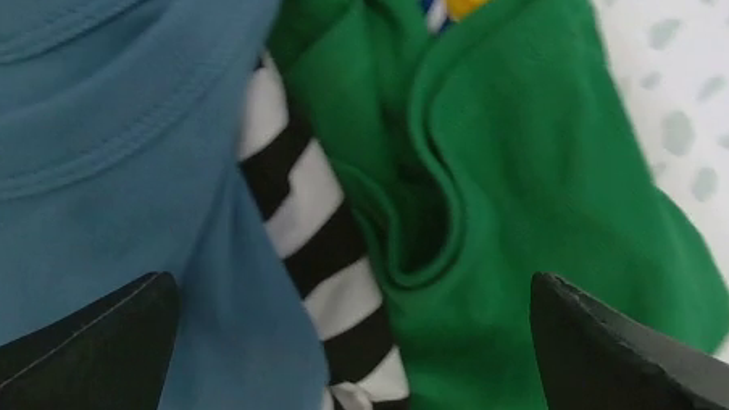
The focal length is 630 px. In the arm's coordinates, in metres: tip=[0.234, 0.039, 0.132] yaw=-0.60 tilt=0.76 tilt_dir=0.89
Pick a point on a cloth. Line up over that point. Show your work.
Cloth: at (55, 79)
Where the gripper would land: (344, 246)
Offset right in the image ≈ -0.068 m
Offset up in the image ≈ 0.048 m
Image right, in the arm's axes = (cos(yaw), sin(yaw)) = (cos(-0.60), sin(-0.60)) = (0.825, -0.565)
Image up, in the arm's axes = (-sin(yaw), cos(yaw)) = (0.565, 0.825)
Move = offset right · image right + offset up · image up = -0.068 · (0.825, -0.565) + 0.048 · (0.565, 0.825) = (-0.029, 0.078) m
Target = tip + move = (0.234, 0.039) + (-0.029, 0.078) = (0.205, 0.117) m
Length of the move = √((-0.029)² + 0.078²) = 0.083 m
Lined up already (within 0.02 m)? 0.083 ≥ 0.02, so no
